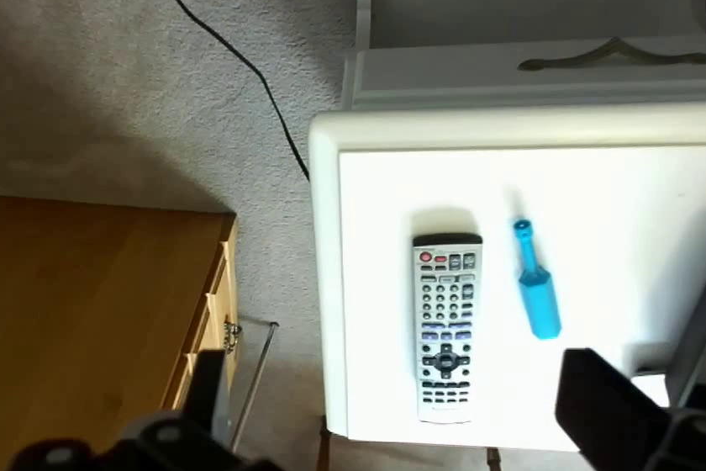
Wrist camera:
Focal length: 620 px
- For a two-finger grasp, how wide is the remote?
- 4.5 cm
- How much distance lies between the remote seen at column 447, row 336 and the white nightstand seen at column 619, row 184, point to point?
- 16.5 cm
- Which is at a greater distance from the camera, the white nightstand or the remote?
- The remote
